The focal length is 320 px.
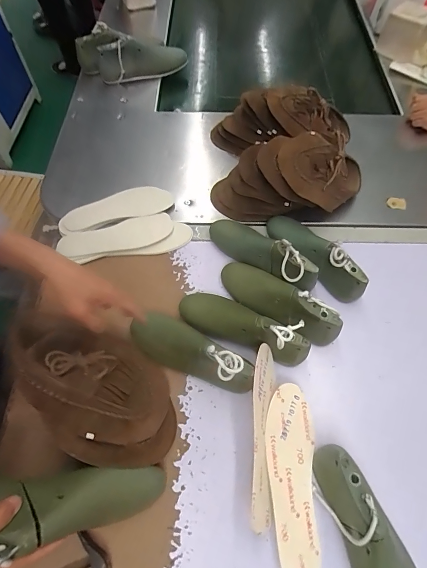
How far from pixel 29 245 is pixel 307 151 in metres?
0.545

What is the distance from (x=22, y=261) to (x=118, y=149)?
0.533 meters

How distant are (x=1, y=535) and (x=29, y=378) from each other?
176 mm

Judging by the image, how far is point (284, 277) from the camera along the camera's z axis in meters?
0.600

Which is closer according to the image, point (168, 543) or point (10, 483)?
point (10, 483)

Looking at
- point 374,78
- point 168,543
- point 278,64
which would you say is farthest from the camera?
point 278,64

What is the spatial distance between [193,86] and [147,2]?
1.205ft

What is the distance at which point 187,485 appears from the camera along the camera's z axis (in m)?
0.495

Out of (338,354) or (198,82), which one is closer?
(338,354)

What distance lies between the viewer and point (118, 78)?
3.118ft

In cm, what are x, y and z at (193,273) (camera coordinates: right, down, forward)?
(-4.2, -2.2, 67.0)

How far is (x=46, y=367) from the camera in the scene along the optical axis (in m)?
0.448

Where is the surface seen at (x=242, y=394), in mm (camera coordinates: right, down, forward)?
(50, 189, 553)

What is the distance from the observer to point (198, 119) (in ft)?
2.964

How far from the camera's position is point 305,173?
653mm

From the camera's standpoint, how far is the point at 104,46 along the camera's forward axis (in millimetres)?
899

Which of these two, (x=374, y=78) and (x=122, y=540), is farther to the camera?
(x=374, y=78)

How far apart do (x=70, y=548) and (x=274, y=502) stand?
12.96 inches

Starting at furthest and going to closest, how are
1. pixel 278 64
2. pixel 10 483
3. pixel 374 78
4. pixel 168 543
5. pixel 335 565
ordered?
pixel 278 64, pixel 374 78, pixel 335 565, pixel 168 543, pixel 10 483

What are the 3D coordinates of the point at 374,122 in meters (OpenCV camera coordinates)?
(0.458, -0.458, 0.916)

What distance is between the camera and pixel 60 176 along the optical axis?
778 mm

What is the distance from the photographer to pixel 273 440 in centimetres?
49.9

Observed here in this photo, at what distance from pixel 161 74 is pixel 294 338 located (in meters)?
0.894
